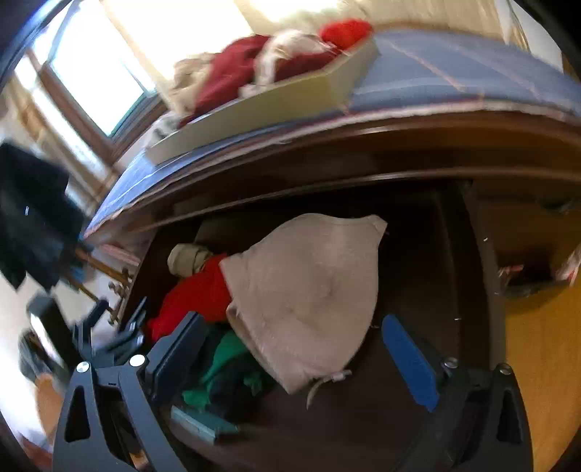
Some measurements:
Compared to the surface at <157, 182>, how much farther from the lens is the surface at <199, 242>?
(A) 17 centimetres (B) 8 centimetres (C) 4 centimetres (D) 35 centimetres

A

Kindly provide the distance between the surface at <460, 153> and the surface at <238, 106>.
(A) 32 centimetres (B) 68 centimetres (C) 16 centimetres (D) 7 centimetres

C

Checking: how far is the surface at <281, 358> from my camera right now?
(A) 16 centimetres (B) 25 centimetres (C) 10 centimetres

A

